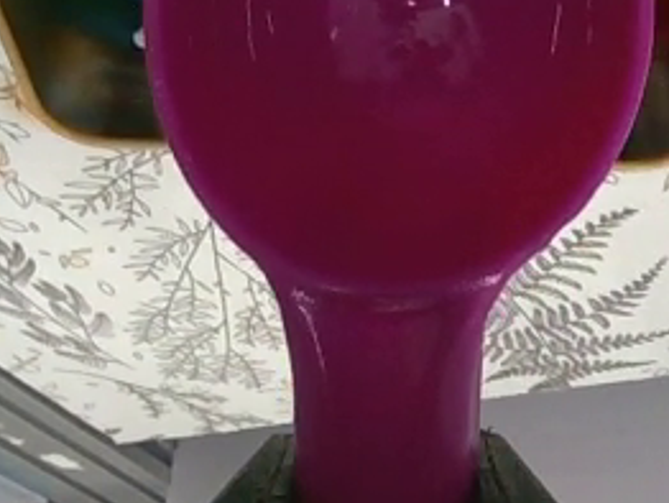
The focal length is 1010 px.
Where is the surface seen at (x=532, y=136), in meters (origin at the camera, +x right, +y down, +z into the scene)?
(0.019, -0.011, 0.097)

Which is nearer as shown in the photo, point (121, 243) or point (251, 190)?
point (251, 190)

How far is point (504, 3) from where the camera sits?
94mm

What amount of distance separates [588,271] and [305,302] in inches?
8.19

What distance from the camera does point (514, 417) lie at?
1.386 ft

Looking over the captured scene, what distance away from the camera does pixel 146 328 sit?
343 mm

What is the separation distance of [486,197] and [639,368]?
275mm

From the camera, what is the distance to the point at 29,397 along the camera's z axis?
405mm

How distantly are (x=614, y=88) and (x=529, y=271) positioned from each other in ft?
0.676

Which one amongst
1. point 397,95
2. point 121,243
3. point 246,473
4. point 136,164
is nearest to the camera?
point 397,95

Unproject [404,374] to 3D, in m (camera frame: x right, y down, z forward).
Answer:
(0.008, 0.013, 0.107)

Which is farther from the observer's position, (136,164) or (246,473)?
(136,164)

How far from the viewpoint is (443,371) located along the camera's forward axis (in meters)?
0.108

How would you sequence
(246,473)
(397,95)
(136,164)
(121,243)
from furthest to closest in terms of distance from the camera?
1. (121,243)
2. (136,164)
3. (246,473)
4. (397,95)

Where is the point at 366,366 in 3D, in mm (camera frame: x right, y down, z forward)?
(4, 12, 107)

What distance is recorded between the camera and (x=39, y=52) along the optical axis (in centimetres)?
16.4

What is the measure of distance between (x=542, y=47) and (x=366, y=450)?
46 mm

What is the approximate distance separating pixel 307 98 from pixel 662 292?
23.6 centimetres

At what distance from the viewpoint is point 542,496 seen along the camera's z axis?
11.2 cm

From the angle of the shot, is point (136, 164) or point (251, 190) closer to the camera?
point (251, 190)

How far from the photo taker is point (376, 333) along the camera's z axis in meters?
0.106

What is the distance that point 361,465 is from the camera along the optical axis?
110 mm
